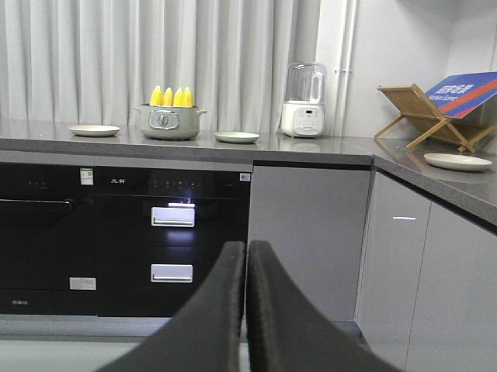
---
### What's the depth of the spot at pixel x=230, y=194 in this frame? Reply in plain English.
149 cm from the camera.

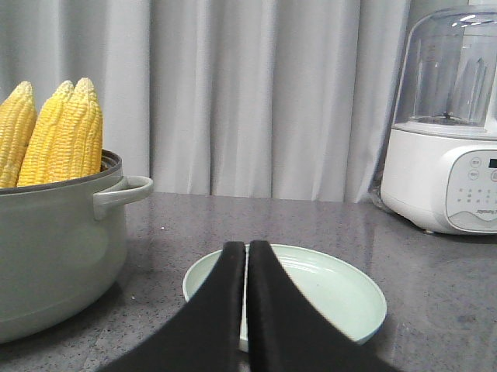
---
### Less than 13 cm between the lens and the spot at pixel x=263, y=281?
Yes

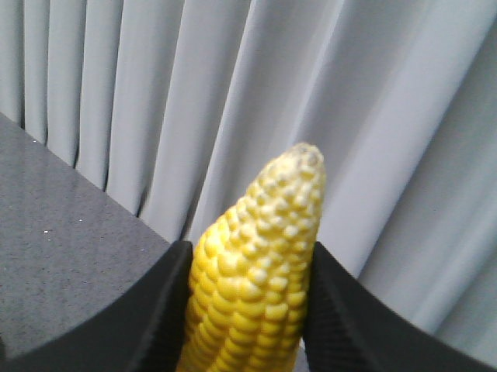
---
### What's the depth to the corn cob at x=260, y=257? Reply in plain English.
That's 9 cm.

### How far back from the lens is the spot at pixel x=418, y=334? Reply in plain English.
Its depth is about 7 cm.

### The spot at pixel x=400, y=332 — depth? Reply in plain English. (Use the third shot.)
Its depth is about 7 cm.

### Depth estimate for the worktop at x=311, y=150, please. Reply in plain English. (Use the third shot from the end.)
Roughly 153 cm from the viewpoint.

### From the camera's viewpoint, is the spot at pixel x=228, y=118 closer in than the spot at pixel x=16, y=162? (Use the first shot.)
No

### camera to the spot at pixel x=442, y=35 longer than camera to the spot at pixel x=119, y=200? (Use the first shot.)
Yes

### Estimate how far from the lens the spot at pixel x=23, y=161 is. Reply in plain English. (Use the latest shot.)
Approximately 94 cm.

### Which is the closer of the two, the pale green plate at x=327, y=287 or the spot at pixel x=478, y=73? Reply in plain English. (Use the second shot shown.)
The pale green plate at x=327, y=287 is closer to the camera.

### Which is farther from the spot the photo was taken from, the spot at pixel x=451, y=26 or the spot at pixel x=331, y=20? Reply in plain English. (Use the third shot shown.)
The spot at pixel x=331, y=20 is more distant.

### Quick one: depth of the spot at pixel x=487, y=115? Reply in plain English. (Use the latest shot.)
I'd estimate 44 cm.

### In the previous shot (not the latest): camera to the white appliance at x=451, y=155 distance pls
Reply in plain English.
The camera is 59 cm from the white appliance at x=451, y=155.

